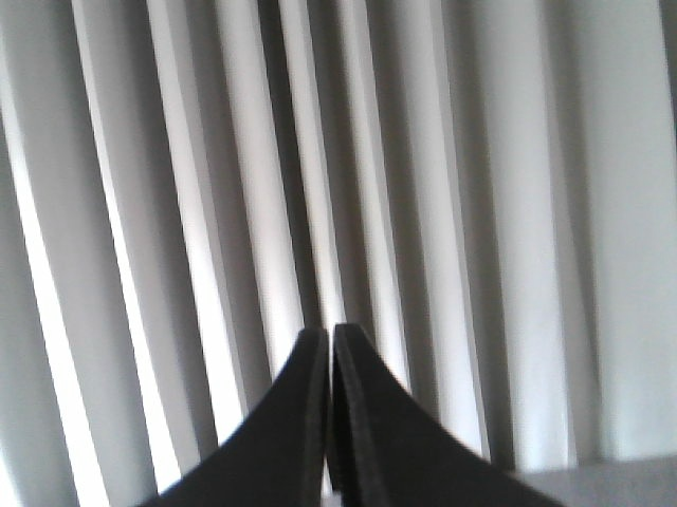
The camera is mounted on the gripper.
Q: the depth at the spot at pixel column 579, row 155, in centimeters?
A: 71.8cm
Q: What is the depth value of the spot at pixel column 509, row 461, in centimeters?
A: 77.7cm
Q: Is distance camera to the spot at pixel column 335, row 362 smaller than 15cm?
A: yes
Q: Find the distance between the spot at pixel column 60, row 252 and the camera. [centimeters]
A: 68.8cm
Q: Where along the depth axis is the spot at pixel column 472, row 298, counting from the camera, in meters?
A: 0.731m
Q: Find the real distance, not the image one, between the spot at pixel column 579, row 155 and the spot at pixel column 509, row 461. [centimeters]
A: 45.6cm
